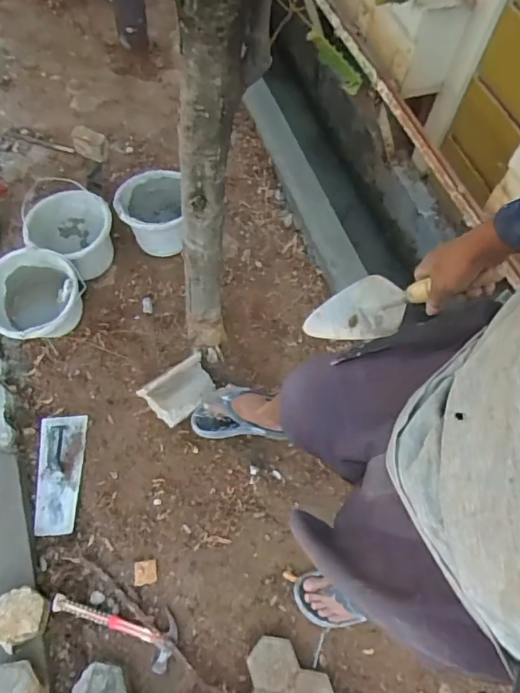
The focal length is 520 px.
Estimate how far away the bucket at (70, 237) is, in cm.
149.0
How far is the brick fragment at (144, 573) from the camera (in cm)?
119.6
